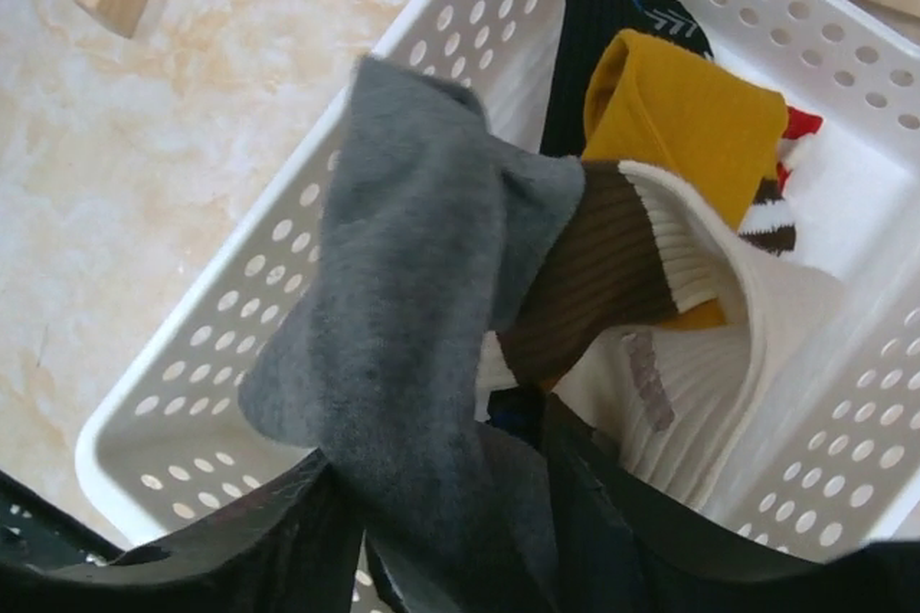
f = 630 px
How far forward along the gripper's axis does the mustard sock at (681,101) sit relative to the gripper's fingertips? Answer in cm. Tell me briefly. The mustard sock at (681,101): 10.0 cm.
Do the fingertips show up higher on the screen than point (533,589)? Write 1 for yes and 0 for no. 1.
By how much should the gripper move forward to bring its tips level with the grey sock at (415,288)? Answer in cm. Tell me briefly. Approx. 1.3 cm.
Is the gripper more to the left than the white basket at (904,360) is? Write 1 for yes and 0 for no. 1
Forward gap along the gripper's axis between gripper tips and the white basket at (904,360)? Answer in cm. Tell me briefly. 5.5 cm or so.
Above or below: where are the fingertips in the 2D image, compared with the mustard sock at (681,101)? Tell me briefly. The fingertips appear below the mustard sock at (681,101) in the 2D image.
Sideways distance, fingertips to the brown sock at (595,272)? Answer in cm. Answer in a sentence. It's 4.2 cm to the right.
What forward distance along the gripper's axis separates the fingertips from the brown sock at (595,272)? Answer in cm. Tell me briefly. Approx. 7.1 cm.
